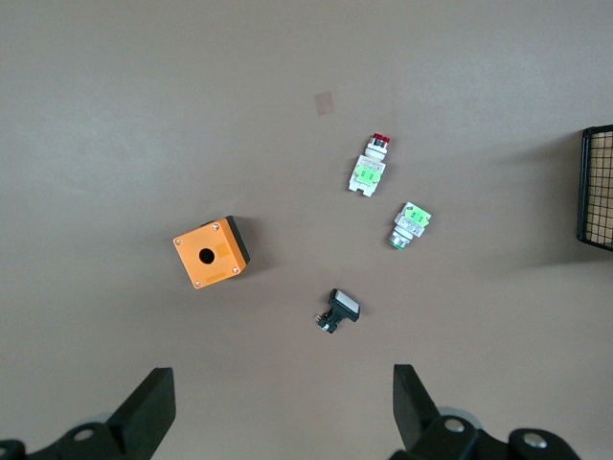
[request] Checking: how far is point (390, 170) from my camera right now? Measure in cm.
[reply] Point (390, 170) has a depth from the camera of 52.7 cm.
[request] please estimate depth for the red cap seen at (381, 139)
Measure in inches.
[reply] The red cap seen at (381, 139) lies at roughly 19.6 in from the camera.
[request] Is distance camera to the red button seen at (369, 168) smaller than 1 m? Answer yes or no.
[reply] Yes.
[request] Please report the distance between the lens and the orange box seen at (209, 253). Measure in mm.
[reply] Measured from the camera, the orange box seen at (209, 253) is 517 mm away.
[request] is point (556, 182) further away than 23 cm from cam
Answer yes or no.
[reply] Yes.
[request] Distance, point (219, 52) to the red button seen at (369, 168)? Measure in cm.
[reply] As the crow flies, point (219, 52) to the red button seen at (369, 168) is 26.0 cm.
